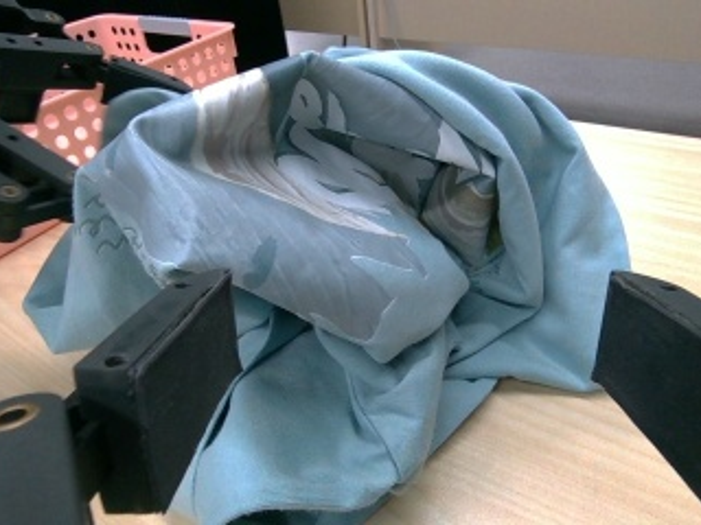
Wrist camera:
Depth-wise, which is further back, the spot at pixel (445, 372) or the shirt @ (349, 263)?
It would be the spot at pixel (445, 372).
Check which of the spot at pixel (239, 252) and the spot at pixel (290, 410) is farther from the camera.
That would be the spot at pixel (290, 410).
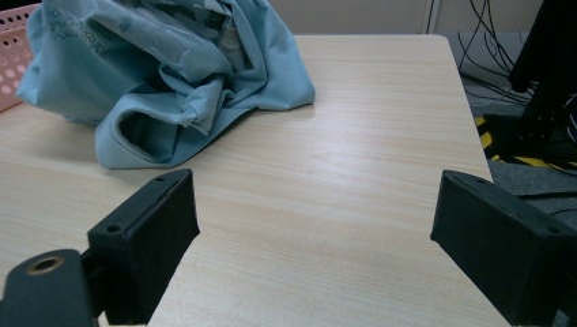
Depth-wise, which is further back, the spot at pixel (528, 94) or the spot at pixel (274, 85)?
It would be the spot at pixel (528, 94).
Check which of the open cuff @ (139, 132) and the spot at pixel (497, 72) is farther from the camera.
That would be the spot at pixel (497, 72).
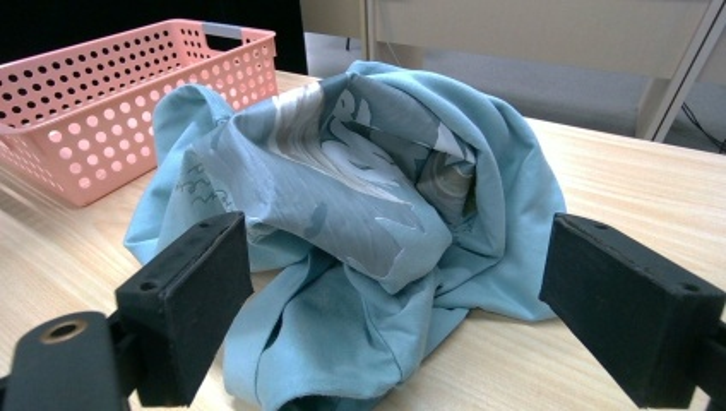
Depth-wise, which is further back, the spot at pixel (28, 209) or the spot at pixel (709, 223)?
It would be the spot at pixel (28, 209).
Check which of the spot at pixel (610, 131) and the spot at pixel (680, 310) is farther from the camera.
That would be the spot at pixel (610, 131).
